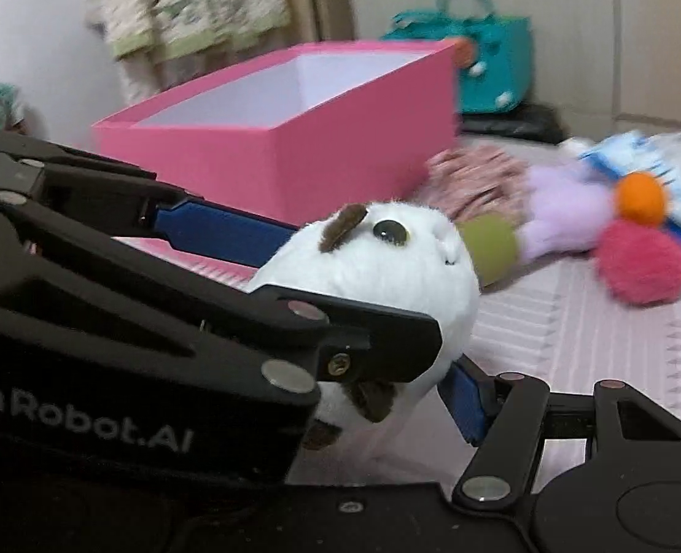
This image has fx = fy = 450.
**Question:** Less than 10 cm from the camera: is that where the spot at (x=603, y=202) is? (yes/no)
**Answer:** no

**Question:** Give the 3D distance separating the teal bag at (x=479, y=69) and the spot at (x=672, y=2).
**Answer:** about 51.0 cm

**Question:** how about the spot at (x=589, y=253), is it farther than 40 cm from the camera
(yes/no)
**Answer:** no

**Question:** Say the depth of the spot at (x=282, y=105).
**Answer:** about 50.2 cm

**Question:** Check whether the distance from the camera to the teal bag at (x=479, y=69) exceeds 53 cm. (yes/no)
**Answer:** yes

